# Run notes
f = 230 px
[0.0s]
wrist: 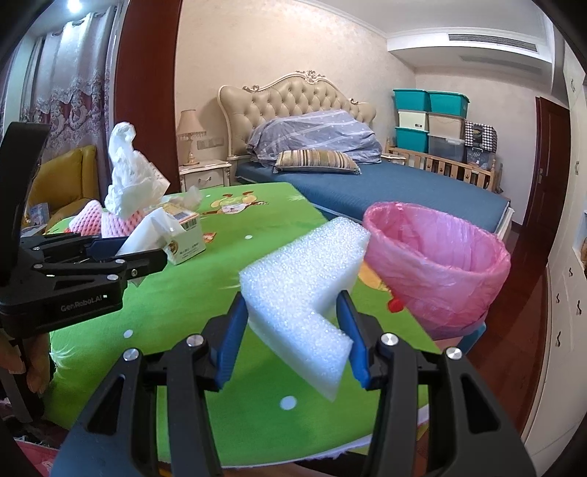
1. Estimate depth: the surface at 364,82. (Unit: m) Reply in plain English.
From where the picture was taken, the surface at 364,82 is about 2.46 m away.
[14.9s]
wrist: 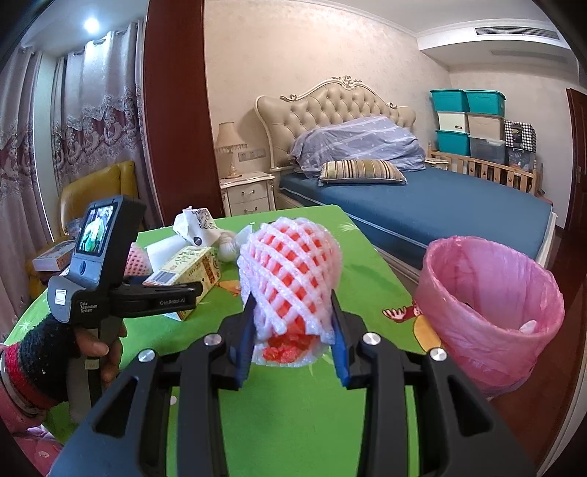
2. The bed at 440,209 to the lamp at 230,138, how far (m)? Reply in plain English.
The bed at 440,209 and the lamp at 230,138 are 1.63 m apart.
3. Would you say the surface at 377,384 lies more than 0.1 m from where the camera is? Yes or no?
No
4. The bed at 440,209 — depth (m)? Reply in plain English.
Seen from the camera, the bed at 440,209 lies at a depth of 0.84 m.
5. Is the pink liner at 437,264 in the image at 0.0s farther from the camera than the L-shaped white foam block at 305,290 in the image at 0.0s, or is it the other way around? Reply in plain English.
For the pink liner at 437,264 in the image at 0.0s versus the L-shaped white foam block at 305,290 in the image at 0.0s, the deeper object is the pink liner.
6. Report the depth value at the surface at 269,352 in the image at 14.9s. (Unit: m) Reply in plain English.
Looking through the camera, the surface at 269,352 in the image at 14.9s is about 0.10 m away.
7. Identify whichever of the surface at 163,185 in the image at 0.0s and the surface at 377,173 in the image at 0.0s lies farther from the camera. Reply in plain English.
Between the surface at 163,185 in the image at 0.0s and the surface at 377,173 in the image at 0.0s, the greater distance from the camera belongs to the surface at 377,173 in the image at 0.0s.
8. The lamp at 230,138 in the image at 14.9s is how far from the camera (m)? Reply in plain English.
As far as I can tell, the lamp at 230,138 in the image at 14.9s is 1.71 m from the camera.
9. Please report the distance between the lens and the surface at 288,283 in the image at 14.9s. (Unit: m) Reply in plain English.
The range from the camera to the surface at 288,283 in the image at 14.9s is 0.10 m.
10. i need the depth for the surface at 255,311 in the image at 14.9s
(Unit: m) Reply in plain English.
The depth of the surface at 255,311 in the image at 14.9s is 0.10 m.
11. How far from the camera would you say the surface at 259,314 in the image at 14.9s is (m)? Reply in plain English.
The range from the camera to the surface at 259,314 in the image at 14.9s is 0.10 m.
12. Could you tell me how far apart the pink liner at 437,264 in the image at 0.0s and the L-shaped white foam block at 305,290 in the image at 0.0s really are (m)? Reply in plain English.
The Euclidean distance from the pink liner at 437,264 in the image at 0.0s to the L-shaped white foam block at 305,290 in the image at 0.0s measures 0.17 m.
